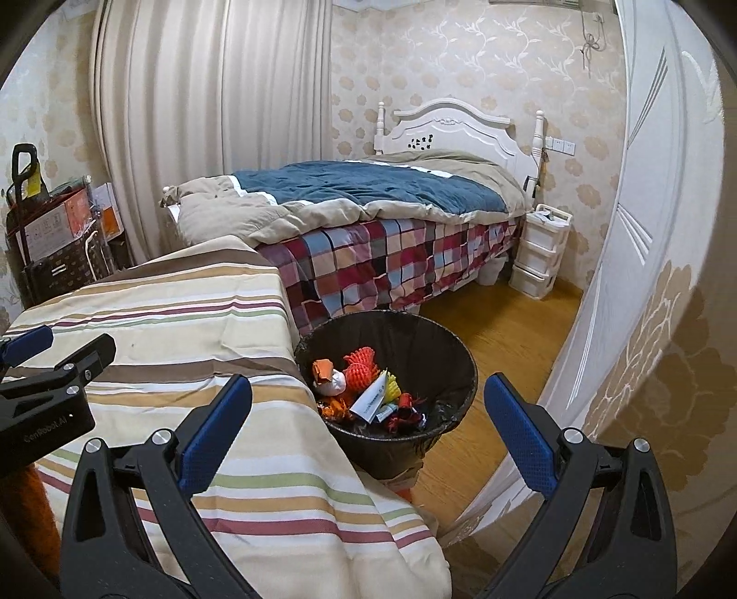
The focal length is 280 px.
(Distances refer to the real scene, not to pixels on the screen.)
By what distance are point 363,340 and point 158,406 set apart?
0.36 m

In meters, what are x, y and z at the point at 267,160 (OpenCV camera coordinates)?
(-0.846, -1.149, 2.080)

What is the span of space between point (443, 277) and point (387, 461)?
94.7 cm

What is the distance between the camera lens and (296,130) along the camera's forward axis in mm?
2122

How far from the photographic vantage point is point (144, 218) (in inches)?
59.35

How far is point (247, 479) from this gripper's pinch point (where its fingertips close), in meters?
0.15

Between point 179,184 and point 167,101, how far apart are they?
0.66 m

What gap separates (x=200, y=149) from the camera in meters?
1.60

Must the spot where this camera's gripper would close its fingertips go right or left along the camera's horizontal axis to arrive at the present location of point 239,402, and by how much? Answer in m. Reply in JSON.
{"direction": "left", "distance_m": 0.051}

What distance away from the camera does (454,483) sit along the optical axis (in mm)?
736

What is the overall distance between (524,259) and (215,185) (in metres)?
1.81

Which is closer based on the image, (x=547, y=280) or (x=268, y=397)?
(x=268, y=397)

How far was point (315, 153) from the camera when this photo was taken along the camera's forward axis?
236.0 cm

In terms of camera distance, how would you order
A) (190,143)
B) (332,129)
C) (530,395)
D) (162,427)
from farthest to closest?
(332,129) > (190,143) > (530,395) > (162,427)

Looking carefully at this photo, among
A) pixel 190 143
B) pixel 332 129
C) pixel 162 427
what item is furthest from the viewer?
pixel 332 129

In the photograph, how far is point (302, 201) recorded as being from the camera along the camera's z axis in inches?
26.58

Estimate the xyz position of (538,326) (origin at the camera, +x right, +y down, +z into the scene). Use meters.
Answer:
(0.974, 0.167, 1.417)

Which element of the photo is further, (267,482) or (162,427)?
(162,427)

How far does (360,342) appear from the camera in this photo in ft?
1.65

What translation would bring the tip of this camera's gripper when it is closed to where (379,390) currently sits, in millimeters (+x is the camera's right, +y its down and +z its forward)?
(16, 106, 291)

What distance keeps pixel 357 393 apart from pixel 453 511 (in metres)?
0.60

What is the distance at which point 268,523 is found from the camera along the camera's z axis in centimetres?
14.7

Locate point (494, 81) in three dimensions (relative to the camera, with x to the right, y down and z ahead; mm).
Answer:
(957, -1648, 1536)

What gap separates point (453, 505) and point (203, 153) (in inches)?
96.71

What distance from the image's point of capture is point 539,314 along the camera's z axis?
1.52 m

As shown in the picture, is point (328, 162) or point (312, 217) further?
point (328, 162)

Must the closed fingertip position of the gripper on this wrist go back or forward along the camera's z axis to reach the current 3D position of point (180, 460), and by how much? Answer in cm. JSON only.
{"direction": "back", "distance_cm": 7.3}
